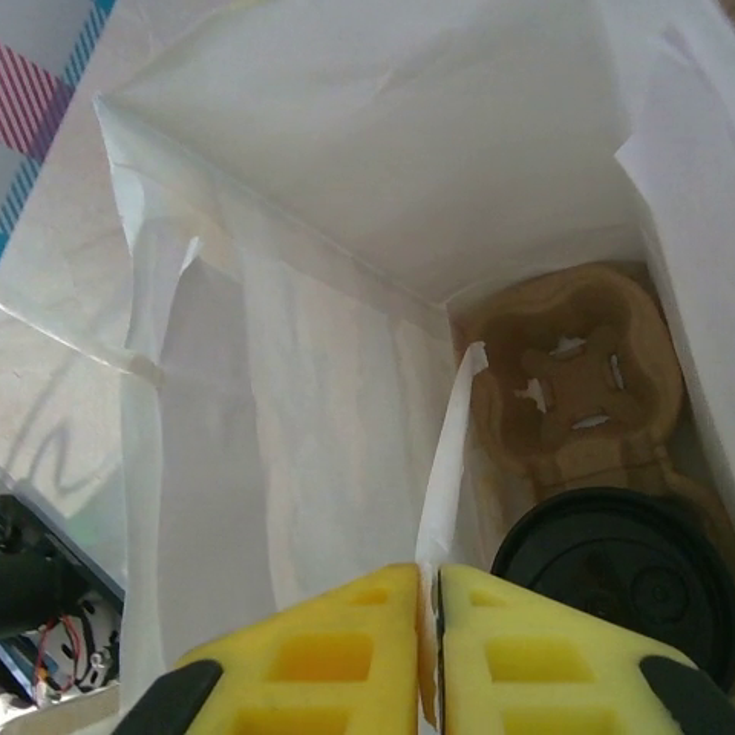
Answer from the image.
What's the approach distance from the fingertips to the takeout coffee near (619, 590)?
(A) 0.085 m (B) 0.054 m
A
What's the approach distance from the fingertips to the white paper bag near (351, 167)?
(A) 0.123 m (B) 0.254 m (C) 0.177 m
A
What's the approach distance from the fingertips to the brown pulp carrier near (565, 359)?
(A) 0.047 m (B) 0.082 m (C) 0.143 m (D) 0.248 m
D
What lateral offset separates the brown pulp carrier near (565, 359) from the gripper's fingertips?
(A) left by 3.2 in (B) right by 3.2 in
B
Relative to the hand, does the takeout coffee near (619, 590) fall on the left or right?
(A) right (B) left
A
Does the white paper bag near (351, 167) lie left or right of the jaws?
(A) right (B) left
B
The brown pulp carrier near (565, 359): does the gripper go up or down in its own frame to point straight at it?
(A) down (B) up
A
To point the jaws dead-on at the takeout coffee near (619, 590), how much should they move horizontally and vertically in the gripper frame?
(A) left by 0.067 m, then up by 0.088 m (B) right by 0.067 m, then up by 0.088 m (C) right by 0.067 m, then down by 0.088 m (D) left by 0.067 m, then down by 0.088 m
C
